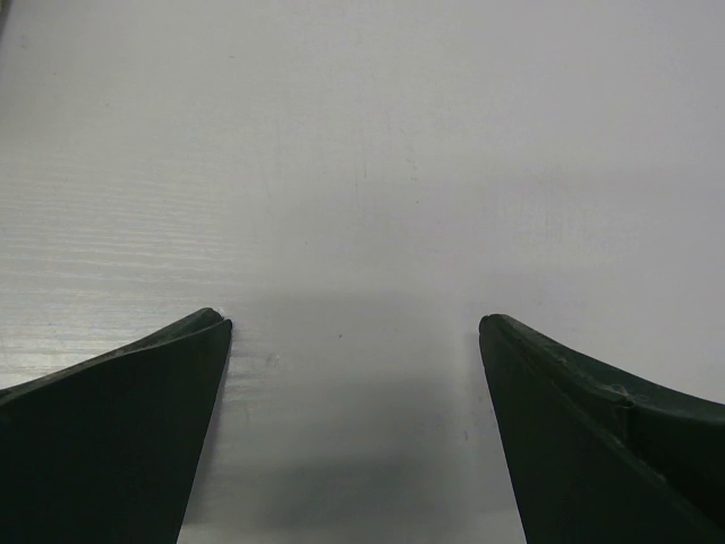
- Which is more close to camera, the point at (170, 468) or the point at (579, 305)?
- The point at (170, 468)
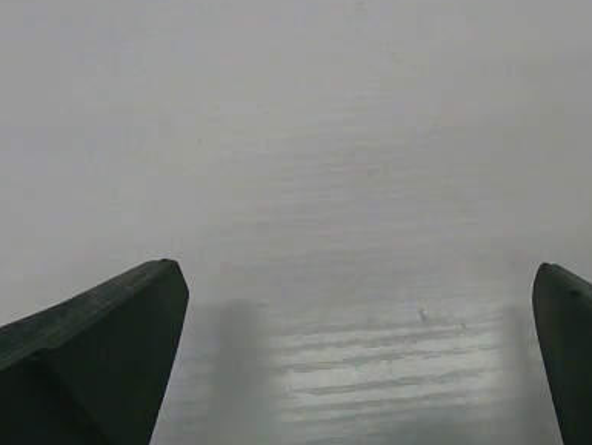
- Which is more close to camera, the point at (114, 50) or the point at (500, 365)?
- The point at (500, 365)
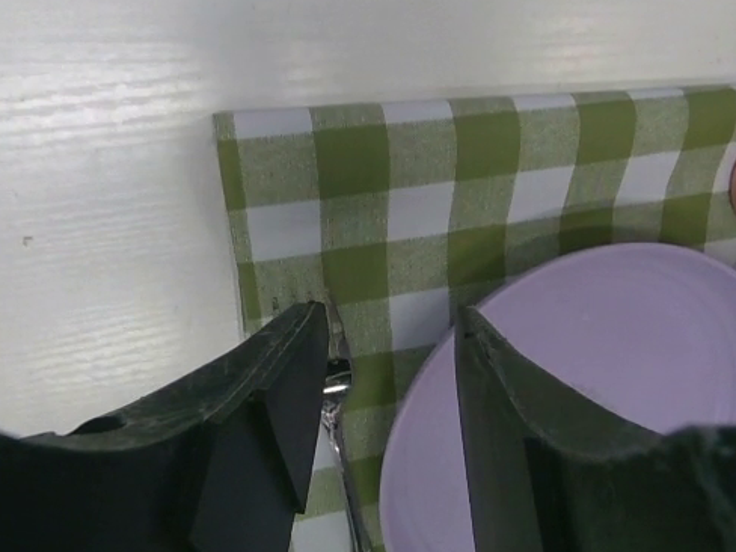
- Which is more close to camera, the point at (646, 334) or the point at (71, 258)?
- The point at (71, 258)
